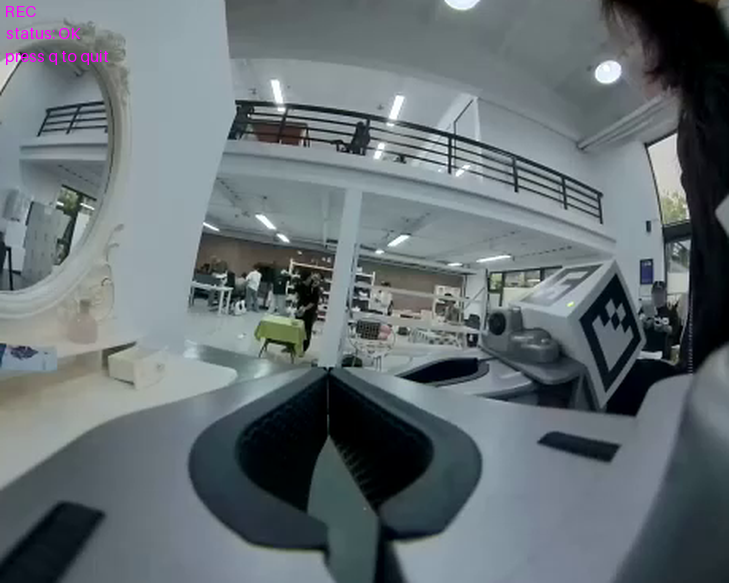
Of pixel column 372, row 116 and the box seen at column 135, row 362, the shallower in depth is the box seen at column 135, row 362.
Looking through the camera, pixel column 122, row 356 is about 1.5 feet away.
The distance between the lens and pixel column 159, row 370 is 1.7 feet.
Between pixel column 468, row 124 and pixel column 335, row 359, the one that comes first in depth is pixel column 335, row 359.
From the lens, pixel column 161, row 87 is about 1.4 feet away.
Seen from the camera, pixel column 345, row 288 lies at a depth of 9.7 feet.
